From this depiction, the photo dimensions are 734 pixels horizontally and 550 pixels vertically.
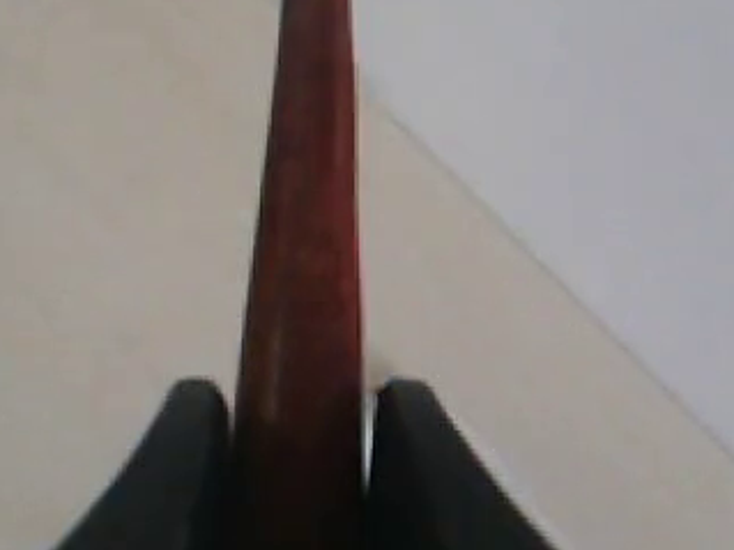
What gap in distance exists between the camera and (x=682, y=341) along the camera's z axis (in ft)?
1.975

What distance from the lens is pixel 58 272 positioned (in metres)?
0.430

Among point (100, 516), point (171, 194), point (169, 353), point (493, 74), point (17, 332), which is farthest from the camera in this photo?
point (493, 74)

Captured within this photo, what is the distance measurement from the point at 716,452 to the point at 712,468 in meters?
0.013

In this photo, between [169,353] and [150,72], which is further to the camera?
[150,72]

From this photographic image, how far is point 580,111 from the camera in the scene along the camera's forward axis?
54.8cm

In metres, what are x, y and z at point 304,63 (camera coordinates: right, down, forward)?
(-0.006, -0.021, 0.113)

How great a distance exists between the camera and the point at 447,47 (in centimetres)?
55.8

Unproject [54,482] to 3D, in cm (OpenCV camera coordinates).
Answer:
(-10.6, 7.0, 39.0)

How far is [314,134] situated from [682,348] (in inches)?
20.60

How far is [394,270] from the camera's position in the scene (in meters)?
0.549

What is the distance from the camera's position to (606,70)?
52.9 centimetres

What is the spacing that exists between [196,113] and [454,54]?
0.134 m

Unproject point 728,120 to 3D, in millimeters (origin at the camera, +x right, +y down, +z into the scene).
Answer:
(162, -70, 517)

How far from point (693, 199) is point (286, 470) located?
47.7cm

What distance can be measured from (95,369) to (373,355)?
13.9 centimetres

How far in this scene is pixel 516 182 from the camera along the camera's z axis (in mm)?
589

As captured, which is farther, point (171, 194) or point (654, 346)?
point (654, 346)

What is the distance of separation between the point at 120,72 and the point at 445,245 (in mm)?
188

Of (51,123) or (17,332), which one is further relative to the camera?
(51,123)

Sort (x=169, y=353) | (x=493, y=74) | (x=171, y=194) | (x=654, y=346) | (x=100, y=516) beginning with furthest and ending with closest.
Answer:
(x=654, y=346) > (x=493, y=74) > (x=171, y=194) > (x=169, y=353) > (x=100, y=516)

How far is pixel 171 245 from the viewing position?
47.1cm

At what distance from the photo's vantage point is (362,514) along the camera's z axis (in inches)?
4.22
